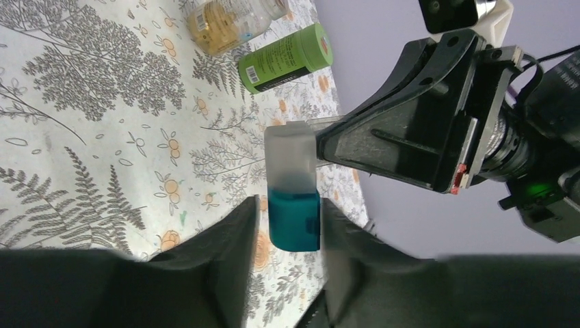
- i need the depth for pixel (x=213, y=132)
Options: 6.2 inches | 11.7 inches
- 11.7 inches
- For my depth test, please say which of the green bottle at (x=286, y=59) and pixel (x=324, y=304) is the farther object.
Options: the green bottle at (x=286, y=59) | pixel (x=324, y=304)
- pixel (x=324, y=304)
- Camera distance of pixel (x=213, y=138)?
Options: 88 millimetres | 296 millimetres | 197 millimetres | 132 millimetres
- 296 millimetres
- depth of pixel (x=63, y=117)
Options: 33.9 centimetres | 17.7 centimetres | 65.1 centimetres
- 17.7 centimetres
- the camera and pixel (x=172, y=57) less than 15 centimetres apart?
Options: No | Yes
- No
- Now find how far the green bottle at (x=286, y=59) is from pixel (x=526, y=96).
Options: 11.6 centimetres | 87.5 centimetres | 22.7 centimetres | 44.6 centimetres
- 22.7 centimetres
